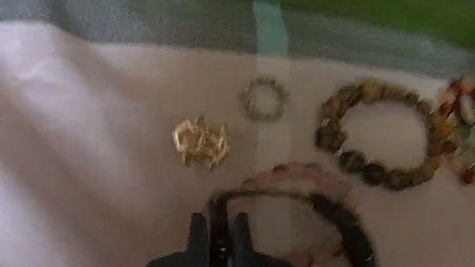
(1) Give the pixel coordinates of the gold charm.
Solution: 201,142
